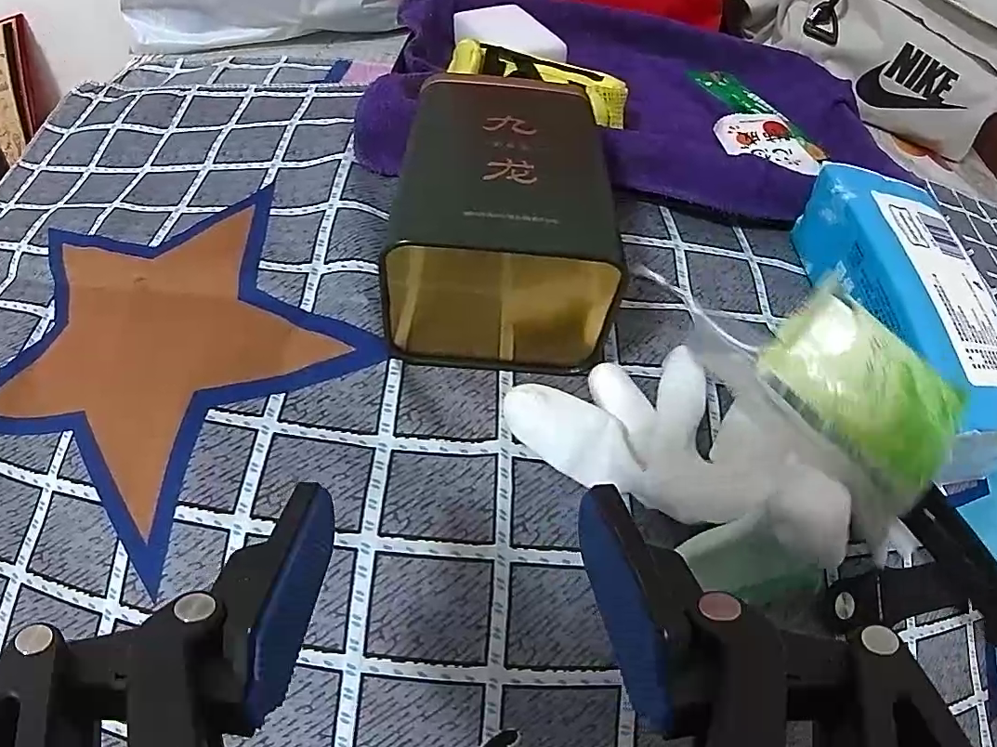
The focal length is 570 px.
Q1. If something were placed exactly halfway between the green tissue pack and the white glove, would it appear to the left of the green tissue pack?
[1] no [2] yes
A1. 2

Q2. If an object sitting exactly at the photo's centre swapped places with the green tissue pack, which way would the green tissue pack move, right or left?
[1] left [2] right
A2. 1

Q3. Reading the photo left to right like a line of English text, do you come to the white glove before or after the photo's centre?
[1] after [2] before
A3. 1

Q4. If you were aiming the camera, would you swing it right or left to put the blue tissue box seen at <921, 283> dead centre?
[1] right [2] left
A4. 1

